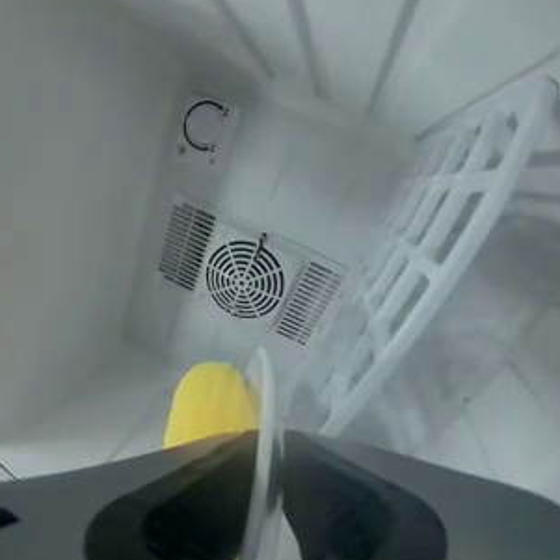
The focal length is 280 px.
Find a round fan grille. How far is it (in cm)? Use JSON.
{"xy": [246, 278], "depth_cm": 27.4}
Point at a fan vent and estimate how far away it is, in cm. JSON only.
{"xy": [188, 235], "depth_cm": 27.5}
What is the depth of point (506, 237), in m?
0.20
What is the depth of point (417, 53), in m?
0.08
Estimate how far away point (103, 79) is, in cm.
14.8
